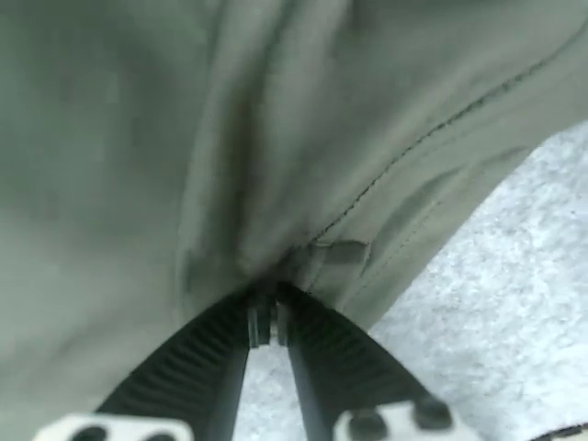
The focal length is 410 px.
Query: How far from the camera would you say the olive shirt located at (275, 137) is?
Result: Depth: 104 mm.
Query: Work out how far the spot at (355, 30) is from the camera's viewpoint.
Result: It's about 93 mm away.
Query: is the camera less than 45 mm away from the spot at (209, 100)
True or false?
Result: false
Query: How far do you reckon the spot at (59, 401) is from the olive shirt located at (275, 137)?
Result: Estimated: 134 mm.
Query: How far into the scene is the spot at (121, 361), counting from the camera?
Result: It's 150 mm away.
Query: Give me the difference in range between the spot at (319, 258) and the spot at (475, 59), the first being farther.
Result: I'd say 29 mm.
